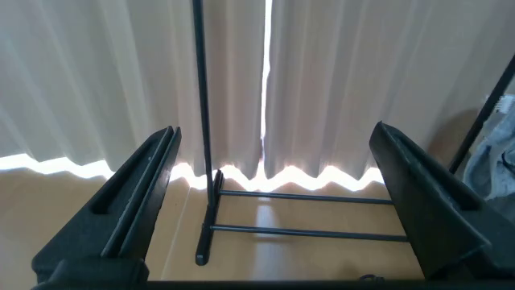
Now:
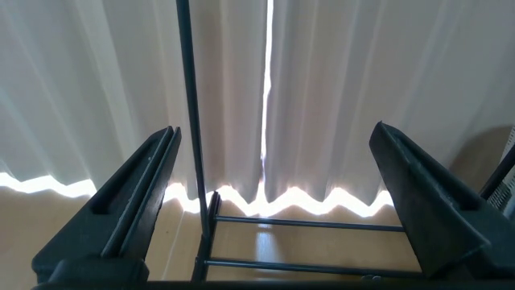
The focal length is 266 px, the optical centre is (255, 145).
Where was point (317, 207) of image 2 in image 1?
[312, 183]
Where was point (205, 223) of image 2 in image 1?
[211, 195]
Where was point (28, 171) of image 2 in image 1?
[46, 152]
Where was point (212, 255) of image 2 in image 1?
[217, 222]
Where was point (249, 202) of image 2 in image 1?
[250, 178]
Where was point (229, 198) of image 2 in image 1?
[231, 176]
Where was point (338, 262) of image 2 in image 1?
[330, 228]
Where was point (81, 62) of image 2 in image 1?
[102, 49]
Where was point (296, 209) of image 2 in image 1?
[293, 186]
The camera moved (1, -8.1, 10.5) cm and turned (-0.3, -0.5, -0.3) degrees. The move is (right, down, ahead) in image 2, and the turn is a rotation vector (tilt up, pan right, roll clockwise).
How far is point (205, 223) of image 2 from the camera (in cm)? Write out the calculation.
In image 1: (211, 195)
Lens distortion: small
Corrected for the turn = (211, 195) rotated by (0.3, 0.5, 0.3) degrees = (213, 193)
Parallax in y = 193 - 223 = -30 px
Pixels from centre = 193 - 145 = 48 px
Depth = (focal length · move down - pixels from centre · move ahead) / parallax = (266 · (-8.1) - 48 · 10.5) / (-30) = (-2154.6 - 504) / (-30) = -2658.6 / (-30) = 88.6 cm
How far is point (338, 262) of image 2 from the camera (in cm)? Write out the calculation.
In image 1: (330, 228)
Lens distortion: small
Corrected for the turn = (330, 228) rotated by (0.3, 0.5, 0.3) degrees = (332, 227)
Parallax in y = 227 - 262 = -35 px
Pixels from centre = 227 - 145 = 82 px
Depth = (focal length · move down - pixels from centre · move ahead) / parallax = (266 · (-8.1) - 82 · 10.5) / (-35) = (-2154.6 - 861) / (-35) = -3015.6 / (-35) = 86.2 cm
